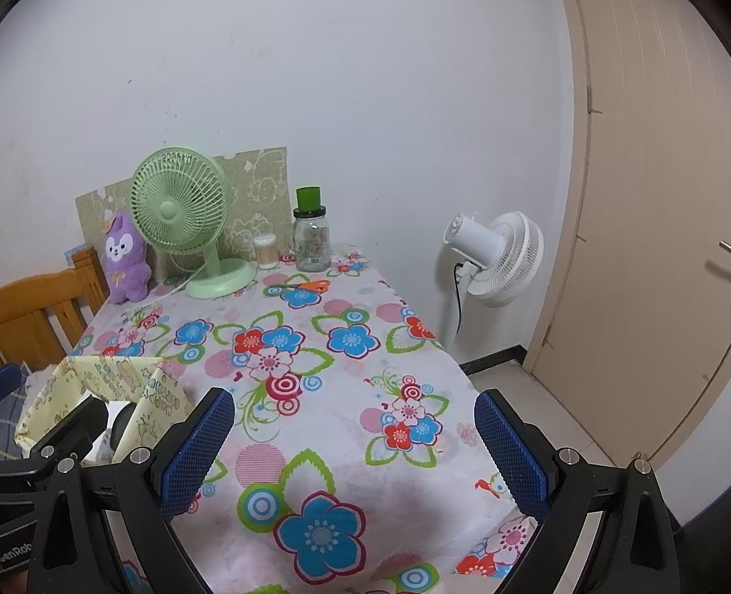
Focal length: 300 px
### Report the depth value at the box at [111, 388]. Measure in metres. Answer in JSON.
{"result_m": 0.279}

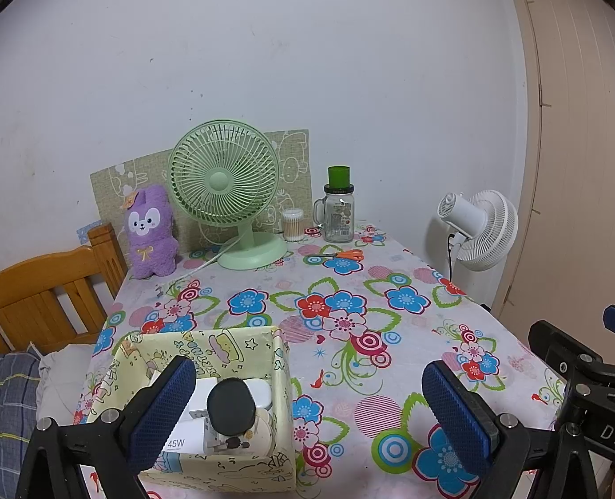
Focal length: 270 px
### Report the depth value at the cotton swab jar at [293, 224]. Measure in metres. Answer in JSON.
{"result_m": 0.705}

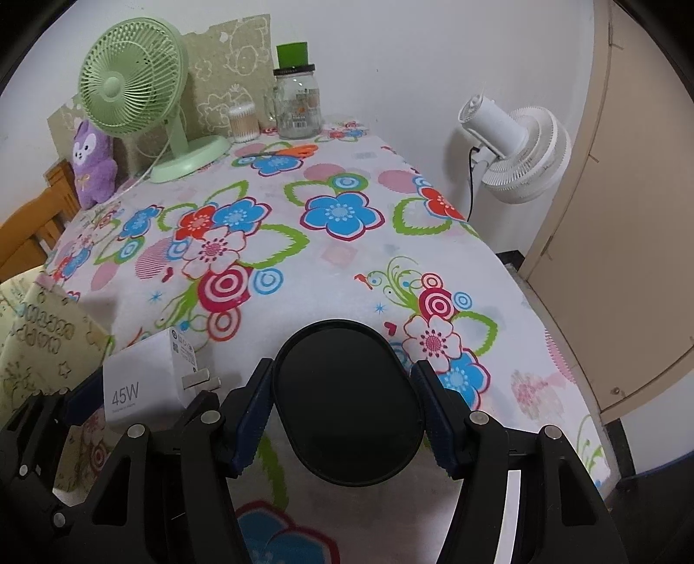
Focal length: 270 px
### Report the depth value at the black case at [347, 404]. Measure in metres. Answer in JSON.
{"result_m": 0.102}

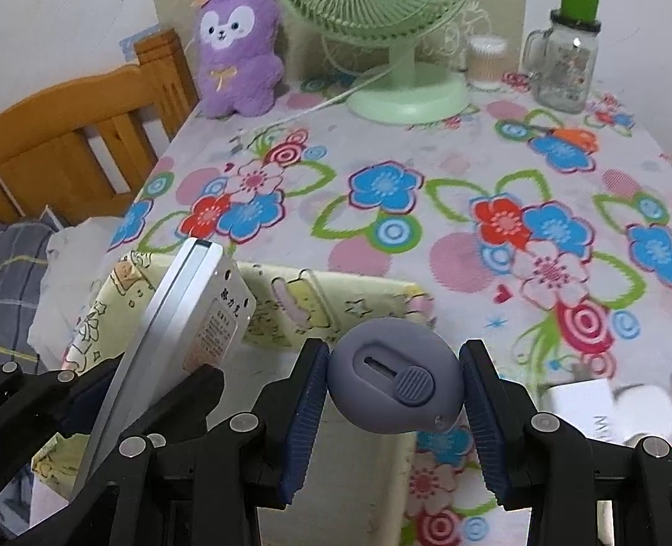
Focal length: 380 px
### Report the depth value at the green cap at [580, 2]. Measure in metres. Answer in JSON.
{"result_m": 0.310}

